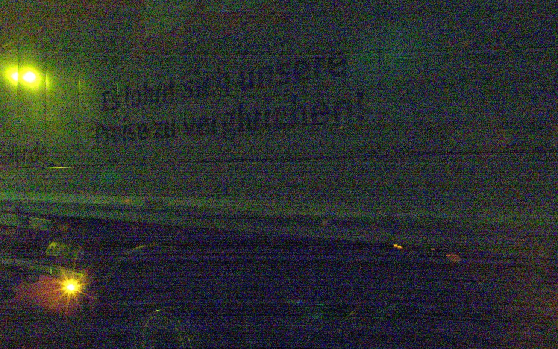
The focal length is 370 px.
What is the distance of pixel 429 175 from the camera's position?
1378 millimetres

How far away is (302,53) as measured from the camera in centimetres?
160

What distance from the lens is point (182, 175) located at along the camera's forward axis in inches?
79.1

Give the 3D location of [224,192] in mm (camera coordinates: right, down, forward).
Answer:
(-263, 81, 1750)

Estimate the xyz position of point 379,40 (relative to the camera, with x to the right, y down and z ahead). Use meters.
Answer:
(0.38, -0.48, 1.42)

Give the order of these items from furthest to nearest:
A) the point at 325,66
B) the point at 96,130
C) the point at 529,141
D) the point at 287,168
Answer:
1. the point at 96,130
2. the point at 287,168
3. the point at 325,66
4. the point at 529,141

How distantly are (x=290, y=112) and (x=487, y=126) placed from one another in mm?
723

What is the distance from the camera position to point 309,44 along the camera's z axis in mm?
1587

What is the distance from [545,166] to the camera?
4.26 ft

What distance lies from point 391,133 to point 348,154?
0.71ft

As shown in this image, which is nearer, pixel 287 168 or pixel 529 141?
pixel 529 141

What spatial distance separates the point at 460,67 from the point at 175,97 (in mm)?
1370

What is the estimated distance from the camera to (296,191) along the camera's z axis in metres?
1.62

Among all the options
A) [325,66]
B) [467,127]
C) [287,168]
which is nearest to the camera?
[467,127]

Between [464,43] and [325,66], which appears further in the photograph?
[325,66]

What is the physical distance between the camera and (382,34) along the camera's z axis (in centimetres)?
141

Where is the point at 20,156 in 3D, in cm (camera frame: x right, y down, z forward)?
(-207, -14, 280)

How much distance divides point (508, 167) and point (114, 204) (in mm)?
1946

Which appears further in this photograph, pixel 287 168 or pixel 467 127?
pixel 287 168

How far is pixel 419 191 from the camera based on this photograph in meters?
1.38

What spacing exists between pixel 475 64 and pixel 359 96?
0.39m

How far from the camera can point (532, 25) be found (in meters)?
1.19

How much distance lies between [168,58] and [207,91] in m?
0.39
